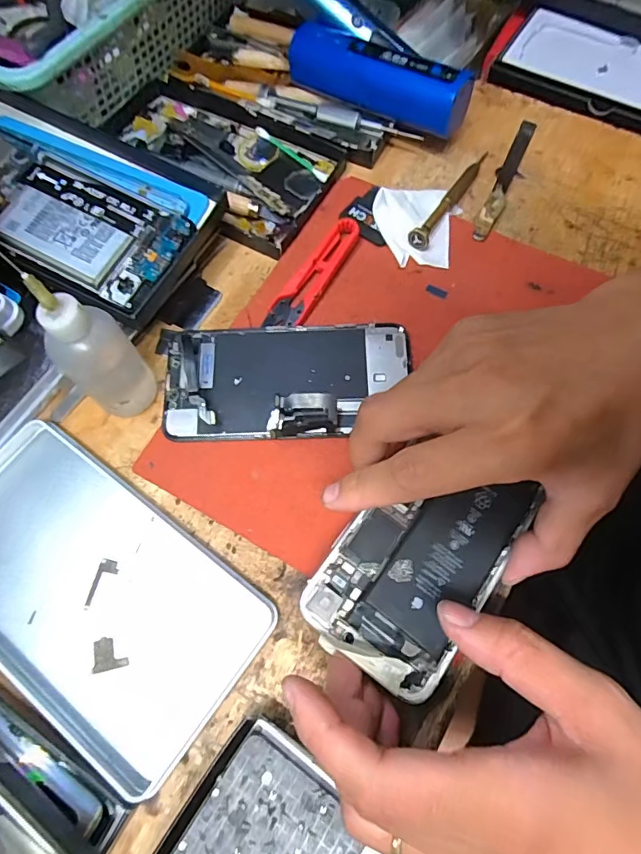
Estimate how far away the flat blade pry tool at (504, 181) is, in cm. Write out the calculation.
Edge pixels: (532, 122), (477, 240)
Physical size across the line of sight ≈ 9.4 cm
Size in the image = √((532 − 477)² + (240 − 122)²) = 130 px
Focal length ≈ 470 px
Distance from the camera = focal length × physical size / size in the image = 470 × 9.4 / 130 = 34.0 cm
